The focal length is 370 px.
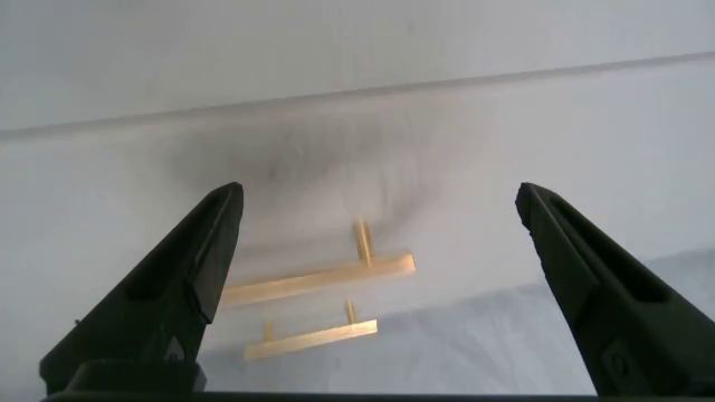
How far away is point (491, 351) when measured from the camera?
62.9 cm

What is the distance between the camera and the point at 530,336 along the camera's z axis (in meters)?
0.639

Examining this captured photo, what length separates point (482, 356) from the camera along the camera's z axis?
625mm

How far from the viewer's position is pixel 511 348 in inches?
24.87

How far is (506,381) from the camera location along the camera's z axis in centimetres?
61.0

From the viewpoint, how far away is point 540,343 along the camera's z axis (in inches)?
25.17

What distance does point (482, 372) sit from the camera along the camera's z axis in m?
0.614

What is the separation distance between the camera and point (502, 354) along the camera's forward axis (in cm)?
62.8
